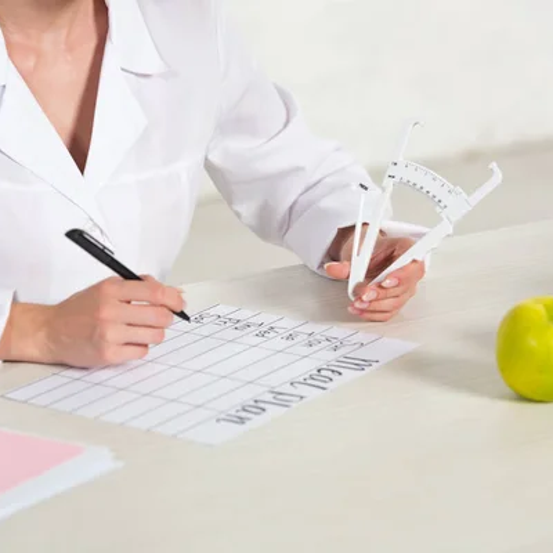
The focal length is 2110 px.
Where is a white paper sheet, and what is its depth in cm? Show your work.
Pixel: (216, 375)
Edge pixels: (8, 397), (415, 344)
Size in the image = sqrt((415 - 8)^2 + (397 - 344)^2) = 410 px
Physical size ≈ 32.7 cm
Depth = focal length * physical size / size in the image = 2110 * 32.7 / 410 = 168.3 cm
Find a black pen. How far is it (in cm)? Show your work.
Pixel: (108, 259)
Edge pixels: (71, 230), (190, 321)
Size in the image = sqrt((190 - 71)^2 + (321 - 230)^2) = 150 px
Physical size ≈ 12.1 cm
Depth = focal length * physical size / size in the image = 2110 * 12.1 / 150 = 170.2 cm
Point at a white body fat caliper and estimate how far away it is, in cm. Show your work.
Pixel: (429, 188)
Edge pixels: (347, 288), (492, 162)
Size in the image = sqrt((492 - 347)^2 + (288 - 162)^2) = 192 px
Physical size ≈ 16.6 cm
Depth = focal length * physical size / size in the image = 2110 * 16.6 / 192 = 182.4 cm
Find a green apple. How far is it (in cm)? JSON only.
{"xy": [546, 347], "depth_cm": 160.1}
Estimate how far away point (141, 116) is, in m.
2.014
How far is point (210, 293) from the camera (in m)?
1.905
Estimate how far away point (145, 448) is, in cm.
154.4
